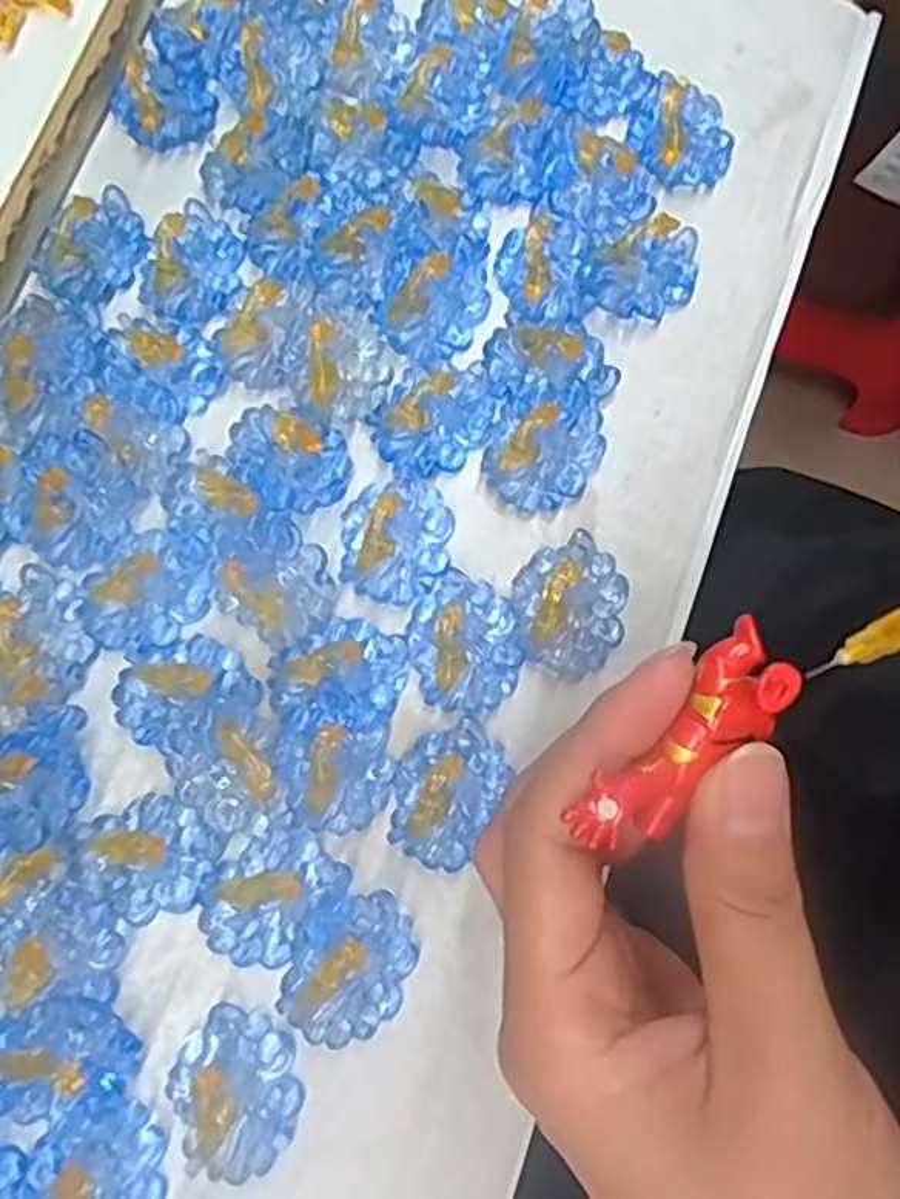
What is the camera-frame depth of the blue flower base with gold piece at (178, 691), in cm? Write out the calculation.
Opposite edges: (133, 739), (256, 679)
True size across the view ≈ 3.6 cm
Size in the image = √((256 - 133)² + (739 - 679)²) = 137 px
Focal length ≈ 860 px
Depth = focal length × true size / size in the image = 860 × 3.6 / 137 = 22.6 cm
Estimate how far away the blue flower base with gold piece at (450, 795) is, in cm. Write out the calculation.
Opposite edges: (477, 722), (409, 856)
True size across the view ≈ 3.9 cm
Size in the image = √((477 - 409)² + (856 - 722)²) = 150 px
Depth = focal length × true size / size in the image = 860 × 3.9 / 150 = 22.4 cm
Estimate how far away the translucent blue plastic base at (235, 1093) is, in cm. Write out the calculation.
Opposite edges: (235, 1005), (235, 1185)
True size across the view ≈ 4.4 cm
Size in the image = 1185 - 1005 = 180 px
Depth = focal length × true size / size in the image = 860 × 4.4 / 180 = 21.0 cm
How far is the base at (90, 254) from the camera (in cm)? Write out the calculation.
Opposite edges: (120, 190), (56, 298)
True size across the view ≈ 3.8 cm
Size in the image = √((120 - 56)² + (298 - 190)²) = 126 px
Depth = focal length × true size / size in the image = 860 × 3.8 / 126 = 25.9 cm
